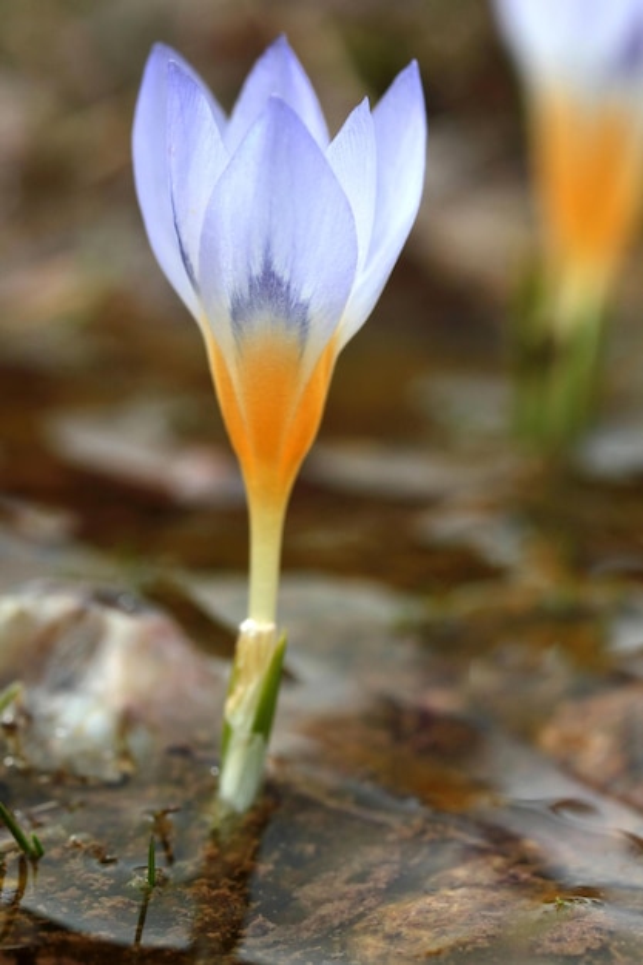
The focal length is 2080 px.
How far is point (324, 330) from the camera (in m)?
0.248
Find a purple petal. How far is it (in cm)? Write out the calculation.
Position in the image: (390, 188)
Edge pixels: (344, 342), (415, 65)
Apparent size = sqrt((415 - 344)^2 + (342 - 65)^2) = 286 px
Physical size: about 3.5 cm
Distance from the camera = focal length * physical size / apparent size = 2080 * 3.5 / 286 = 25.5 cm
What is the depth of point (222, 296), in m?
0.246
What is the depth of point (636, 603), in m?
0.333
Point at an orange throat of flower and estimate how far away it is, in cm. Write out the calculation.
Position in the image: (270, 409)
Edge pixels: (269, 329), (273, 504)
Apparent size = sqrt((273 - 269)^2 + (504 - 329)^2) = 175 px
Physical size: about 2.2 cm
Distance from the camera = focal length * physical size / apparent size = 2080 * 2.2 / 175 = 26.1 cm
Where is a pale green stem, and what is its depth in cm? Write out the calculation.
Position in the image: (253, 666)
Edge pixels: (238, 811), (272, 503)
Apparent size = sqrt((272 - 238)^2 + (811 - 503)^2) = 310 px
Physical size: about 3.9 cm
Distance from the camera = focal length * physical size / apparent size = 2080 * 3.9 / 310 = 26.2 cm
